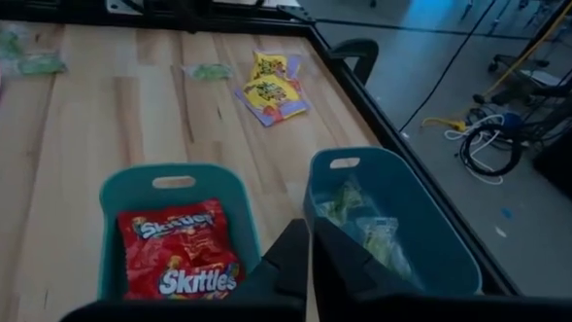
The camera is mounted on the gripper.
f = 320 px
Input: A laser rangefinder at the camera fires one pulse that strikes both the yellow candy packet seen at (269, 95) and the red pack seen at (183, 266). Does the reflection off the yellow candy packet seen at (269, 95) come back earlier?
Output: no
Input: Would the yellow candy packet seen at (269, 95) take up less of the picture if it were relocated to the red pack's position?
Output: no
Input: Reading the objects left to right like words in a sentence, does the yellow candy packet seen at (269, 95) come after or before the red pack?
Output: after
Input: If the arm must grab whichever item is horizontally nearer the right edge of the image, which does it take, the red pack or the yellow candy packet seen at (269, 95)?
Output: the yellow candy packet
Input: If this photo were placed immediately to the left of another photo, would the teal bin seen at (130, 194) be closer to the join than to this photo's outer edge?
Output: no
